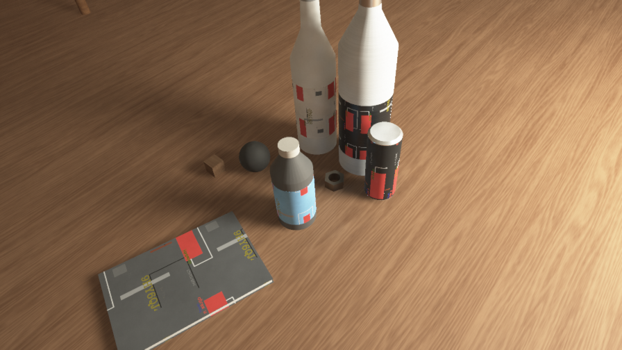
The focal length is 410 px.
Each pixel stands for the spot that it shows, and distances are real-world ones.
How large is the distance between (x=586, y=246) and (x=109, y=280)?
28.11 inches

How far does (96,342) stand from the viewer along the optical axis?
0.556m

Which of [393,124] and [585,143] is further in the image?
[585,143]

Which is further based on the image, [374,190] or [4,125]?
[4,125]

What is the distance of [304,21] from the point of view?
620 mm

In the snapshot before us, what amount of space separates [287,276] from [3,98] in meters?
0.853

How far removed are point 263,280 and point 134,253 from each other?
0.220 m

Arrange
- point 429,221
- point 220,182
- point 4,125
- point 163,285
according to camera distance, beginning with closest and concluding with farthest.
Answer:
point 163,285 < point 429,221 < point 220,182 < point 4,125

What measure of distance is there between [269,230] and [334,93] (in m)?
0.259

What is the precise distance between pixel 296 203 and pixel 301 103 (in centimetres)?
18.9

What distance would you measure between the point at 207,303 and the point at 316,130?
1.134ft

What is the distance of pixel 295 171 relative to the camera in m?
0.581

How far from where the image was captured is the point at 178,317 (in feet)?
1.850

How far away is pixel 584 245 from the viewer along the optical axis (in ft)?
2.024

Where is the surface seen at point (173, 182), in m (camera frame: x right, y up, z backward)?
(-0.252, -0.015, -0.754)

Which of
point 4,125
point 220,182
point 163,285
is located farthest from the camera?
point 4,125

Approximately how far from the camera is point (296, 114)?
742 millimetres

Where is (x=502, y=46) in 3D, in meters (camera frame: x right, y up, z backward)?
(0.474, 0.318, -1.014)

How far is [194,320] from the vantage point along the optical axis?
55.9 cm

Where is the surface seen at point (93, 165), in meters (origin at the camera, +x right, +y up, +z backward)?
(-0.423, 0.018, -0.799)

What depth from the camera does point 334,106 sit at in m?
0.727

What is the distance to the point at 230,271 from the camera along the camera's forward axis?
0.608 meters

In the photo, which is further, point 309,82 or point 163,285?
point 309,82
